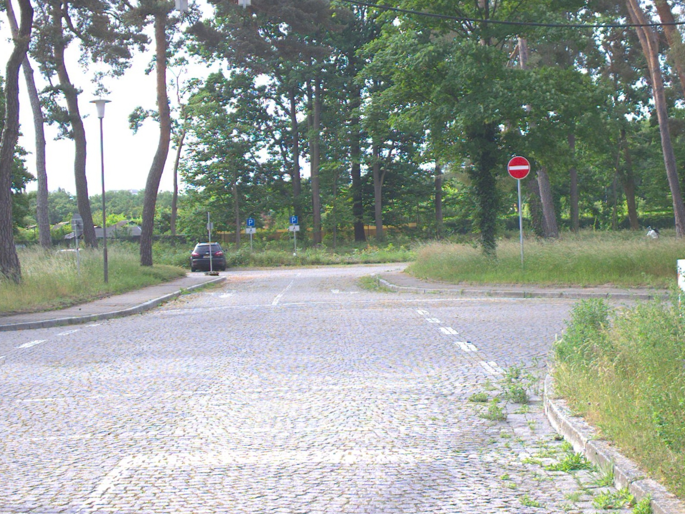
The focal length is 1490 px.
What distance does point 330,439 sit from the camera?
11.1 metres

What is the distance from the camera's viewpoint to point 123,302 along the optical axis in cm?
3677

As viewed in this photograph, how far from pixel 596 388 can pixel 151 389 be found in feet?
17.1

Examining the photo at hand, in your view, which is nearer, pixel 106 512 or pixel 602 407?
pixel 106 512

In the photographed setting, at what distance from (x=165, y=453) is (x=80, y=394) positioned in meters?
4.64

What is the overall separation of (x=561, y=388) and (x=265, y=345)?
7672 mm

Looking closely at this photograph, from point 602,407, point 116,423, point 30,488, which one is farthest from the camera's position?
point 116,423

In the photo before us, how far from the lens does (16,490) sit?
30.5ft

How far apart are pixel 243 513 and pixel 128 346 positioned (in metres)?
13.1

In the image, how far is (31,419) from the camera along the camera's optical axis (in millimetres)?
13143

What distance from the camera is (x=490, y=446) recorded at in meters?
10.9

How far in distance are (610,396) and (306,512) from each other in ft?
11.4

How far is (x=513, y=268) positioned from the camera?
3991cm

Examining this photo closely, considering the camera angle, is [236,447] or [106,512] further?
[236,447]

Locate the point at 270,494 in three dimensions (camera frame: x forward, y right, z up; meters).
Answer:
(8.78, -0.42, -1.38)

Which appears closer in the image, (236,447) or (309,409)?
(236,447)

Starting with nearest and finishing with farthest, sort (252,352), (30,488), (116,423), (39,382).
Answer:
(30,488) < (116,423) < (39,382) < (252,352)

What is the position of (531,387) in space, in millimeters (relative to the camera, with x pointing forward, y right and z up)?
(13571, 1719, -1179)

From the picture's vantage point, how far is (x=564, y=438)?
11149mm

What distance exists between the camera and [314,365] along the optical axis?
17165mm

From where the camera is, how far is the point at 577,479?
945 centimetres

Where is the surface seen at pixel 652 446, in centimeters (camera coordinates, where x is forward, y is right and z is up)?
(923, 192, -116)

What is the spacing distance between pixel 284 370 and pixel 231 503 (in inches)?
319
